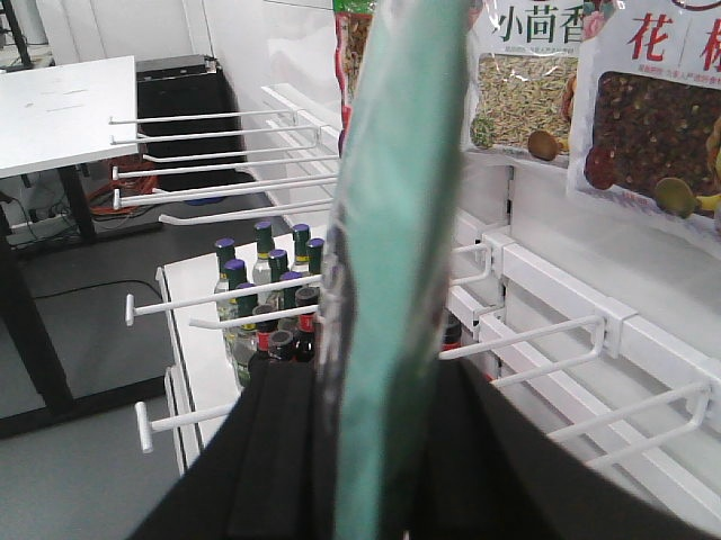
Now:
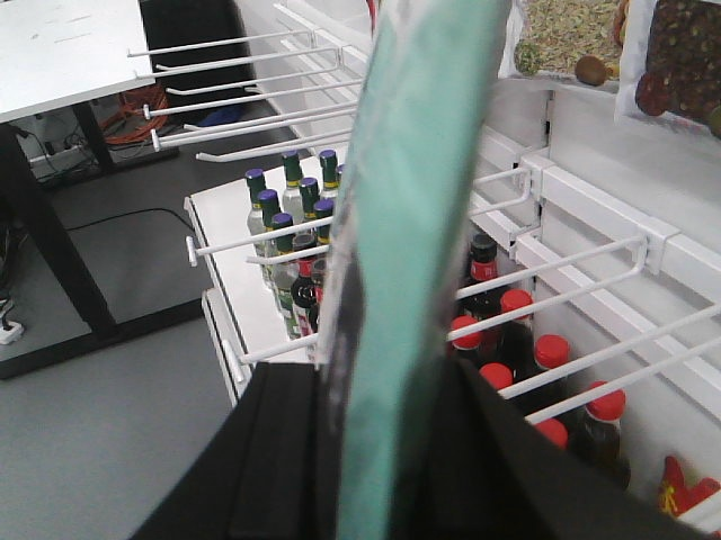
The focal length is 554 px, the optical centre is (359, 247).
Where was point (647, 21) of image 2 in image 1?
[592, 96]
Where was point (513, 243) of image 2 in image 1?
[476, 323]
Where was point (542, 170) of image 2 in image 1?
[502, 247]
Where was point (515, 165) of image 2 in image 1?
[477, 242]
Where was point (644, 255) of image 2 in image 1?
[602, 337]
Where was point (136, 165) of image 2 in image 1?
[118, 237]
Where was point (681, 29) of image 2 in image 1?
[624, 103]
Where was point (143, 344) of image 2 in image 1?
[98, 422]
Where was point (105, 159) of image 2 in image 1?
[87, 228]
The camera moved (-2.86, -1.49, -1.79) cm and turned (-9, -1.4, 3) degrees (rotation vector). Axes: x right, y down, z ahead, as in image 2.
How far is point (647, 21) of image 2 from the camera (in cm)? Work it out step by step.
In image 1: (592, 96)
Lens distortion: small
Without the rotation = (592, 96) rotated by (9, 1.4, -3) degrees = (612, -18)
Shift in y = -18 - 21 = -39 px
Pixels from centre = -18 - 247 = -265 px
Depth = (focal length * move down - pixels from centre * move ahead) / shift = (554 * (-1.49) - (-265) * (-1.79)) / (-39) = (-825.46 - 474.35) / (-39) = -1299.81 / (-39) = 33.3 cm
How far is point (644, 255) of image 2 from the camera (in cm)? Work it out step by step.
In image 1: (602, 337)
Lens distortion: small
Without the rotation = (602, 337) rotated by (9, 1.4, -3) degrees = (618, 237)
Shift in x = 618 - 644 = -26 px
Pixels from centre = 618 - 359 = 259 px
Depth = (focal length * move right - pixels from centre * move ahead) / shift = (554 * (-2.86) - 259 * (-1.79)) / (-26) = (-1584.44 - (-463.61)) / (-26) = -1120.83 / (-26) = 43.1 cm
